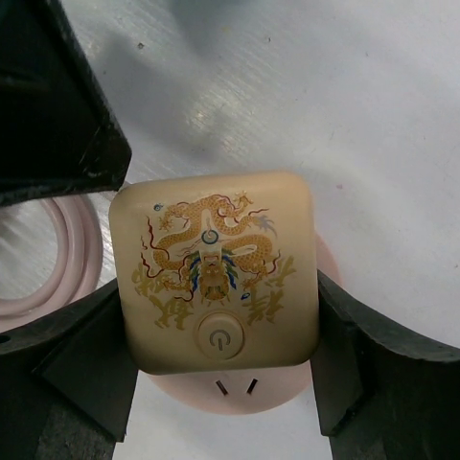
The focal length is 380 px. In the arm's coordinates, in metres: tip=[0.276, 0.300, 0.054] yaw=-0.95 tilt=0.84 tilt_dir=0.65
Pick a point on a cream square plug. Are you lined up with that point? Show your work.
Cream square plug: at (216, 263)
Going straight down, the gripper lands at: (226, 274)
Offset right in the picture ≈ 0.001 m
Offset up in the picture ≈ 0.012 m
Picture right, in the arm's axes = (cos(yaw), sin(yaw)) = (cos(-0.95), sin(-0.95)) = (0.582, -0.813)
Picture up, in the arm's axes = (-sin(yaw), cos(yaw)) = (0.813, 0.582)
Move = offset right × picture right + offset up × picture up = 0.001 × (0.582, -0.813) + 0.012 × (0.813, 0.582) = (0.010, 0.006) m
Goal = tip + move = (0.276, 0.300) + (0.010, 0.006) = (0.286, 0.306) m
Length of the move = √(0.010² + 0.006²) = 0.012 m
Lined up (within 0.02 m)? 0.012 < 0.02, so yes
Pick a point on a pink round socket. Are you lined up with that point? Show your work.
Pink round socket: at (252, 390)
Going straight down, the gripper lands at: (226, 274)
Offset right in the picture ≈ 0.010 m
Offset up in the picture ≈ -0.055 m
Picture right, in the arm's axes = (cos(yaw), sin(yaw)) = (cos(-0.95), sin(-0.95)) = (0.582, -0.813)
Picture up, in the arm's axes = (-sin(yaw), cos(yaw)) = (0.813, 0.582)
Move = offset right × picture right + offset up × picture up = 0.010 × (0.582, -0.813) + (-0.055) × (0.813, 0.582) = (-0.039, -0.040) m
Goal = tip + move = (0.276, 0.300) + (-0.039, -0.040) = (0.237, 0.260) m
Length of the move = √((-0.039)² + (-0.040)²) = 0.056 m
Lined up (within 0.02 m)? 0.056 ≥ 0.02, so no
